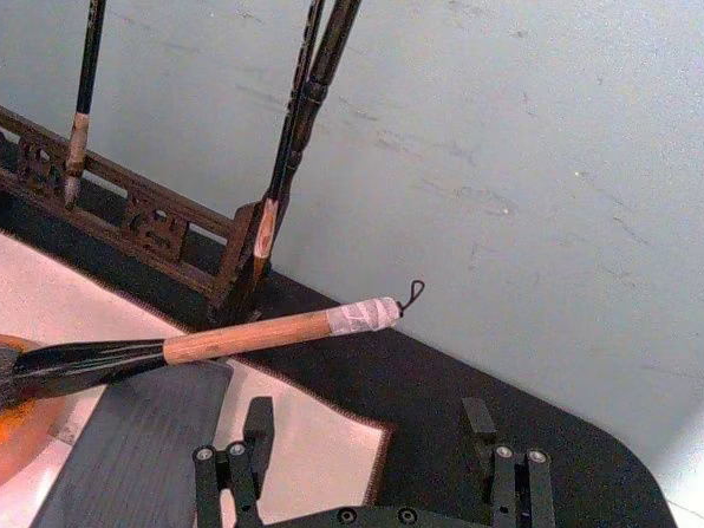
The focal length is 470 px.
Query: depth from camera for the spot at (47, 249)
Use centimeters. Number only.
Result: 37.5
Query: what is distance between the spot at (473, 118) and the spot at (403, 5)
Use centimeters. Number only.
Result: 10.8
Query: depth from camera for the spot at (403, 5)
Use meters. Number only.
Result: 0.378
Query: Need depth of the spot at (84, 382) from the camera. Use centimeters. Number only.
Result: 22.2
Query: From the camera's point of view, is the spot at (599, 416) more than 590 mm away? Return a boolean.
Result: False
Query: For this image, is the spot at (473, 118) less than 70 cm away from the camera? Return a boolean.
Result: True
